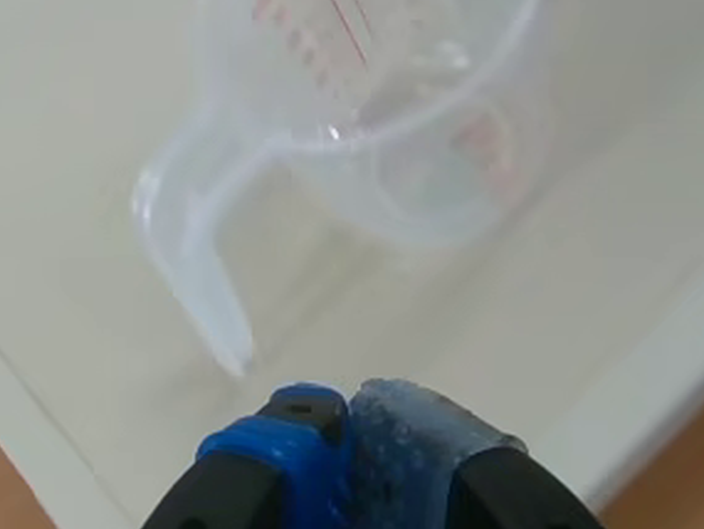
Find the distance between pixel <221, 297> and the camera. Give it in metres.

I'd estimate 0.282 m.

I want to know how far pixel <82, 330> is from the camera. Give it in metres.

0.337 m.

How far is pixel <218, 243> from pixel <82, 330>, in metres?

That's roughly 0.057 m.

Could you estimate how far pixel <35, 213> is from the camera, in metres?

That's 0.369 m.

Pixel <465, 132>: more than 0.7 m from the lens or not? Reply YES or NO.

NO

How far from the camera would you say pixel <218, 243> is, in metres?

0.339 m or so.

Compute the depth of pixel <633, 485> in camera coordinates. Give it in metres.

Roughly 0.469 m from the viewpoint.

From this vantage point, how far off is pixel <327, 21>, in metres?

Approximately 0.295 m.

